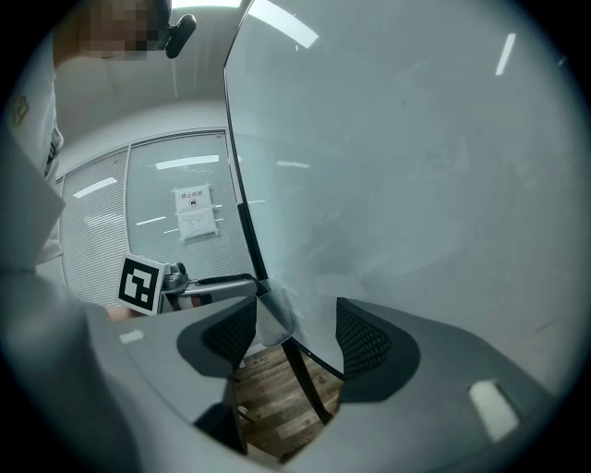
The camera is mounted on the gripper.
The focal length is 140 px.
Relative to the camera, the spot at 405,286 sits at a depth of 2.9 inches.
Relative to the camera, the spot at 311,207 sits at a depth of 5.1 inches.
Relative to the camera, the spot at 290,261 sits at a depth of 7.4 inches.
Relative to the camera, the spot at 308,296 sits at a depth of 6.7 inches.
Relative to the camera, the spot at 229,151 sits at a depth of 49.0 inches.
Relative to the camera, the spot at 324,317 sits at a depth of 6.0 inches.
